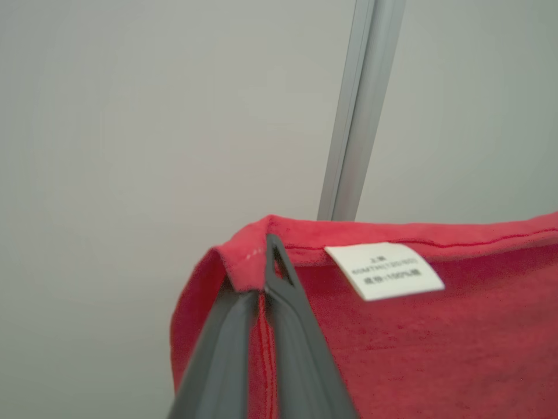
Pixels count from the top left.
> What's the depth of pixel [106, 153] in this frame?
approximately 319 mm
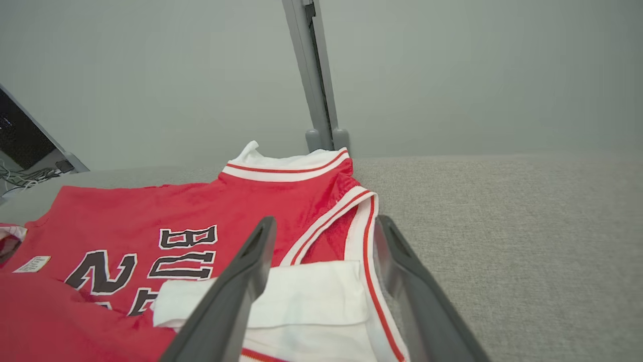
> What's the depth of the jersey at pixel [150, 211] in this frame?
approximately 285 mm
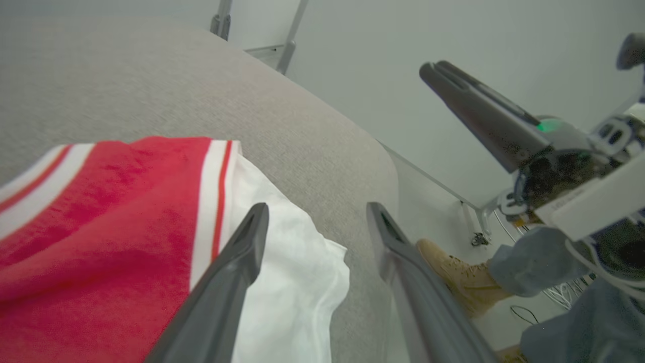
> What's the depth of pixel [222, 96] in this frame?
approximately 330 mm
